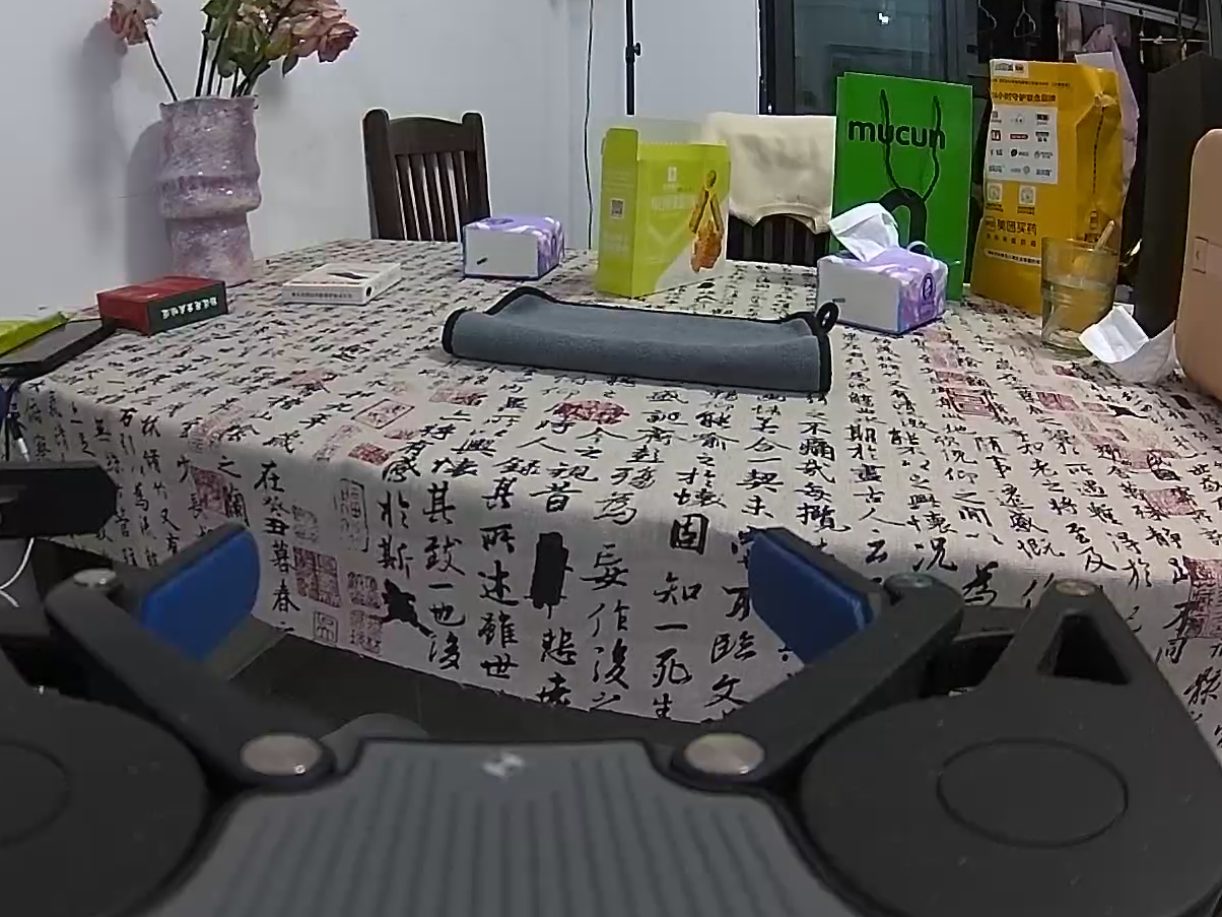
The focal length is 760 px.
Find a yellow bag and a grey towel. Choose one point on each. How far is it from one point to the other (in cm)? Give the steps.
Yellow bag: pixel (1054, 115), depth ≈ 68.4 cm
Grey towel: pixel (535, 330), depth ≈ 57.3 cm
Gap across the image ≈ 67.2 cm
Depth gap = 68.4 - 57.3 = 11.1 cm
Total distance = √(gap across the image² + depth gap²) = √(67.2² + 11.1²) = 68.1 cm
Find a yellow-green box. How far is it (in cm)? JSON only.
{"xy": [665, 183], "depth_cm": 80.6}
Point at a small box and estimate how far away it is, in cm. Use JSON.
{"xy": [162, 303], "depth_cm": 68.9}
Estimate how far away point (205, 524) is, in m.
0.47
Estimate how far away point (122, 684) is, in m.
0.06
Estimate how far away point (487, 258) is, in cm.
91.7
